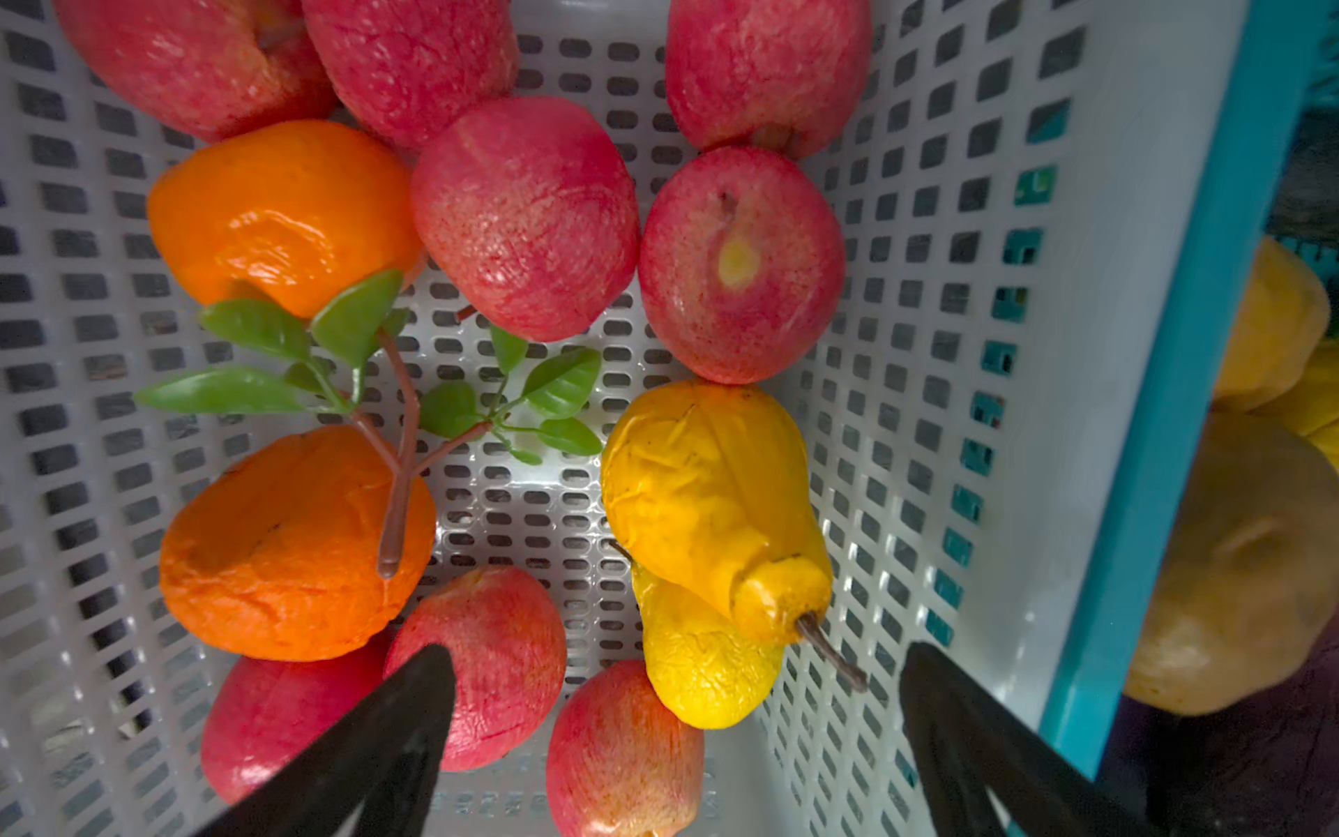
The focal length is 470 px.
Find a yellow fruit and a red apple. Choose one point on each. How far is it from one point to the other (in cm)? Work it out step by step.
Yellow fruit: at (713, 672), depth: about 15.3 cm
Red apple: at (741, 271), depth: about 12.4 cm
Difference in the image plane: about 11.5 cm
Depth difference = 15.3 - 12.4 = 2.9 cm
Distance = sqrt(difference in the image plane^2 + depth difference^2) = sqrt(11.5^2 + 2.9^2) = 11.9 cm
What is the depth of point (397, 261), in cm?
12.7
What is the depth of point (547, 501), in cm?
19.6
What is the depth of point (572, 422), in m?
0.174
